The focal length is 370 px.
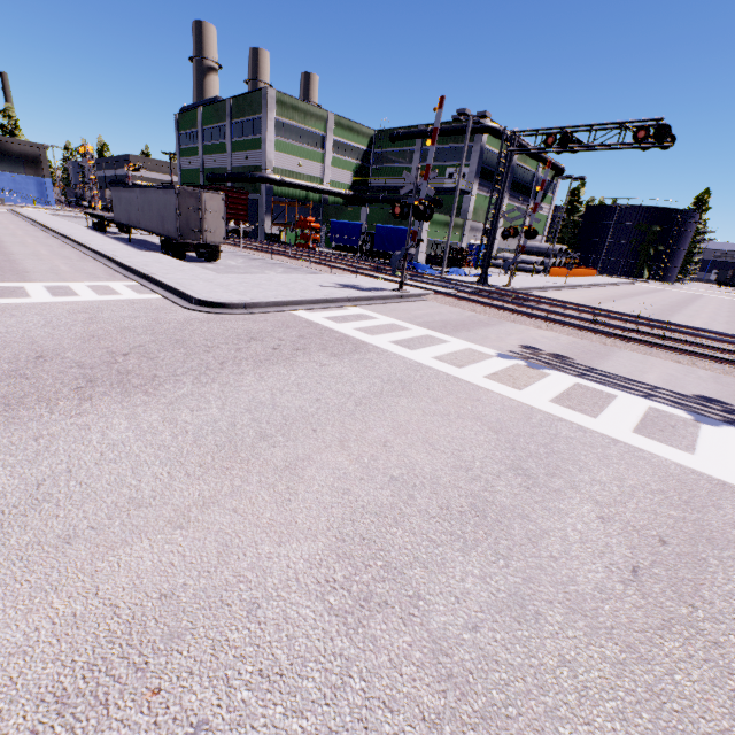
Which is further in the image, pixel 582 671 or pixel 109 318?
pixel 109 318

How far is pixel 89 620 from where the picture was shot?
2498 mm

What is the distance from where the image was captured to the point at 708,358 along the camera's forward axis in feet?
37.4

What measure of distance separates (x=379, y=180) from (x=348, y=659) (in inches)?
2138

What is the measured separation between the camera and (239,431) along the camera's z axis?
16.1 feet

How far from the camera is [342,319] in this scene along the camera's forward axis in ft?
38.0

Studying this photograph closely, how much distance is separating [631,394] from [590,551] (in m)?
5.87

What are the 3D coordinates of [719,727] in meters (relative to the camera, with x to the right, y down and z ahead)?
(2.23, 2.28, 2.33)

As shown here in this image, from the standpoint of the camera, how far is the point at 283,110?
1545 inches

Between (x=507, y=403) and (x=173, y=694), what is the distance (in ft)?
20.0

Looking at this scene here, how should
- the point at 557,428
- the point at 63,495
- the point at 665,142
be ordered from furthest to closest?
the point at 665,142 → the point at 557,428 → the point at 63,495

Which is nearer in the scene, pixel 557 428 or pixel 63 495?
pixel 63 495

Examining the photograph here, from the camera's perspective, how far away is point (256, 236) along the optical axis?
145 ft

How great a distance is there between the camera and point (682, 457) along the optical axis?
18.5 ft

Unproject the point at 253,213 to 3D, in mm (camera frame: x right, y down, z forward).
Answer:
(-13613, -18402, 43781)

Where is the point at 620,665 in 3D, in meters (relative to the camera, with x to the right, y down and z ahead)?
(1.81, 2.13, 2.62)

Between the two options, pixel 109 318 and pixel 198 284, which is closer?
pixel 109 318

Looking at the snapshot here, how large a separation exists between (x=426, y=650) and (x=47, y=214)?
5993 centimetres

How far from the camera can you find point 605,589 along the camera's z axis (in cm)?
321

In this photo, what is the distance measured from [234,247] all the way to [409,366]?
2627cm

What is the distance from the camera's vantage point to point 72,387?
5504 millimetres

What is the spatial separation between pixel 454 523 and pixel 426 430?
1879 millimetres

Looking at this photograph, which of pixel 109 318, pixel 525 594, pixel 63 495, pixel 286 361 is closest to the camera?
pixel 525 594
